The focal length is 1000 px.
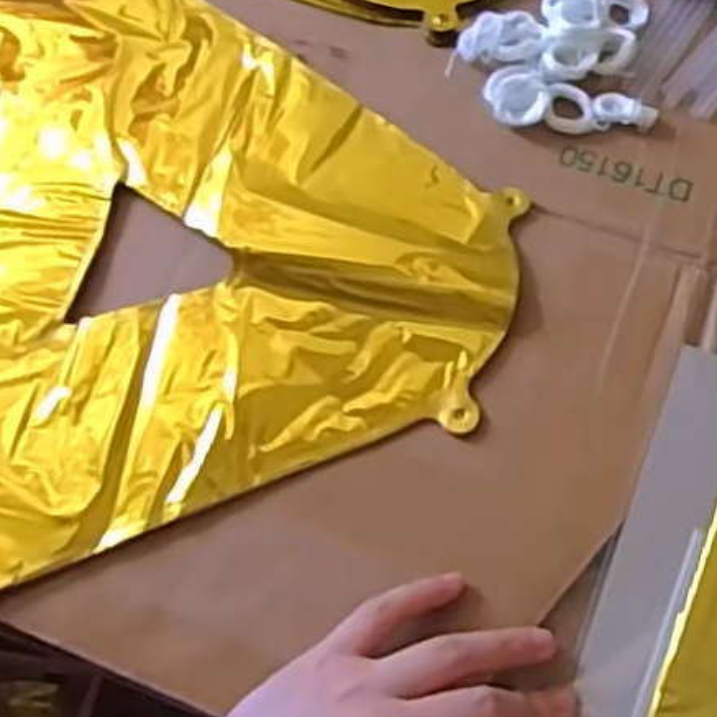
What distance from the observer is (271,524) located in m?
0.42

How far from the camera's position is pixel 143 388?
1.457 feet

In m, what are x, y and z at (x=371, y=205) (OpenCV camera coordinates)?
(0.007, -0.071, 0.465)

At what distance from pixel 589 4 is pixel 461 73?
7.2 cm

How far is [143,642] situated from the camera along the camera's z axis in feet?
1.35

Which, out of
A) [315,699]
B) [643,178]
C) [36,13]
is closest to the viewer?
[315,699]

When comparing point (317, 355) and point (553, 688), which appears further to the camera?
point (317, 355)

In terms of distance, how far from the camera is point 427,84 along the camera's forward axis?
0.50 metres

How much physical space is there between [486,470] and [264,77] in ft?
0.77

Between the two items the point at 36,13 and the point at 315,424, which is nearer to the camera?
the point at 315,424

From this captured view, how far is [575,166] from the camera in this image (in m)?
0.47

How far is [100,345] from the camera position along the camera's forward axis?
18.01 inches

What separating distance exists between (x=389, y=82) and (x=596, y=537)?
24.9 centimetres

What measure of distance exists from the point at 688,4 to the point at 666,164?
10.2cm

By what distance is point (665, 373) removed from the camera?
16.49 inches

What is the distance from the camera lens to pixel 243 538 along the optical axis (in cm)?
41.7

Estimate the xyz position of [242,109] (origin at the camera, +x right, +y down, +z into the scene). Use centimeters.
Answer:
(-5.7, -12.5, 50.2)

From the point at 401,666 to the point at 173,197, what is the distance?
24.4 cm

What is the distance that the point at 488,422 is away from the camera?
1.384ft

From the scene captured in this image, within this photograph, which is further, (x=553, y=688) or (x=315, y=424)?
(x=315, y=424)

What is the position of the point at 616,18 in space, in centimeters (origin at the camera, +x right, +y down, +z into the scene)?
(13.3, -17.5, 49.9)

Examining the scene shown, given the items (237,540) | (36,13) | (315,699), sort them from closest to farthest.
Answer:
1. (315,699)
2. (237,540)
3. (36,13)

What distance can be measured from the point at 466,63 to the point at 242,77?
0.376 feet
